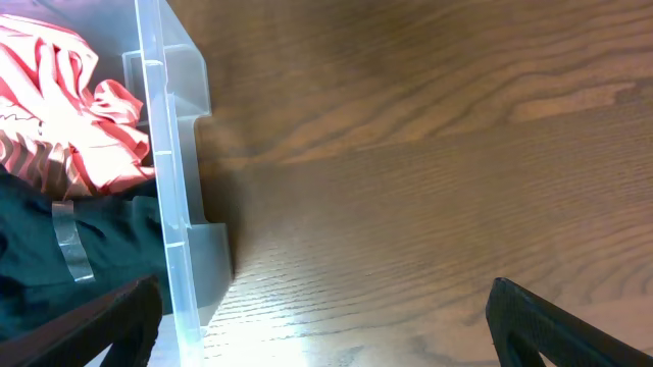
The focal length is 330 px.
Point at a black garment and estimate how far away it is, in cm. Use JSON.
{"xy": [118, 219], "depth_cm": 23.4}
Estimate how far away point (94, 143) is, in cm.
25.7
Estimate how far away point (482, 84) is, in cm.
31.2
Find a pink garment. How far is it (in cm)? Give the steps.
Pixel: (73, 144)
Edge pixels: (77, 35), (77, 195)
Apparent size = 195 − 35 = 160 px
Actual size ≈ 12.6 cm
Distance = focal length × actual size ÷ apparent size = 330 × 12.6 ÷ 160 = 26.0 cm
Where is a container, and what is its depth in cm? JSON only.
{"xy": [170, 87], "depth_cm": 19.3}
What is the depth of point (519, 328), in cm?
8.1
